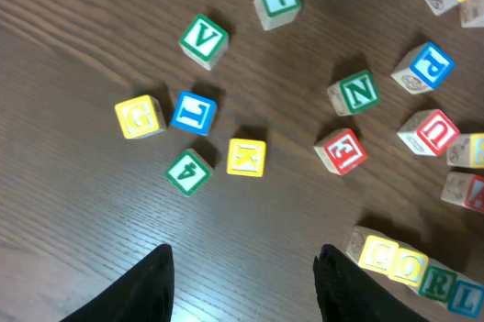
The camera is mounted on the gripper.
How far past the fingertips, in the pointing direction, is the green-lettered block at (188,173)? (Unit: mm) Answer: 148 mm
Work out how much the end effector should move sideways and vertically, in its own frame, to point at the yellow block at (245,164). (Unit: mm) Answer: Right: 3 mm / down: 44 mm
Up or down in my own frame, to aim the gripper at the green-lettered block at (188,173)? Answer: Down
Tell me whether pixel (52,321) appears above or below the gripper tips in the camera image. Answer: Below
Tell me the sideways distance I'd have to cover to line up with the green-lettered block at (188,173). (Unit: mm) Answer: Left: 45 mm
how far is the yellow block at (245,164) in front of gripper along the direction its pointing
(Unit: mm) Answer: 152 mm
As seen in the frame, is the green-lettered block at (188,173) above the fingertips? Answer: Yes
